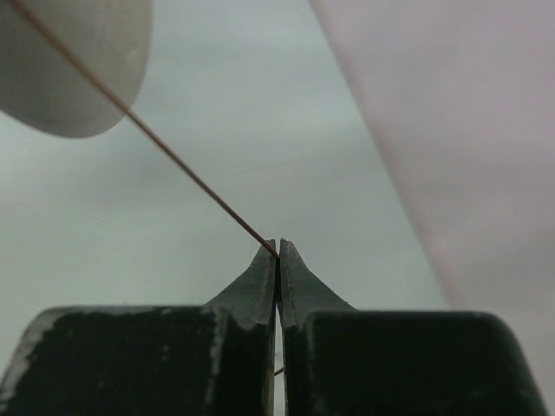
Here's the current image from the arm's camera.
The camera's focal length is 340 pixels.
In this picture, how far from the camera is the spot at pixel (538, 150)?
39.4 centimeters.

How far does the camera sit from the spot at pixel (257, 269)?
10.8 centimeters.

How far is it from the spot at pixel (302, 81) over to the spot at pixel (310, 180)?
20.6 centimeters.

From this vantage point, how far off is the spot at pixel (469, 73)?
44.9 centimeters.

Which one is more in the foreground, the spot at pixel (247, 53) or the spot at pixel (80, 141)?
The spot at pixel (80, 141).

Taking depth into account, what's the distance between the spot at pixel (247, 53) and the spot at pixel (469, 73)?
36.2 centimeters.

dist the spot at pixel (538, 150) to the spot at pixel (257, 269)?
43.1 centimeters.

What distance is the spot at pixel (302, 81) from the camera at?
62.3 centimeters.

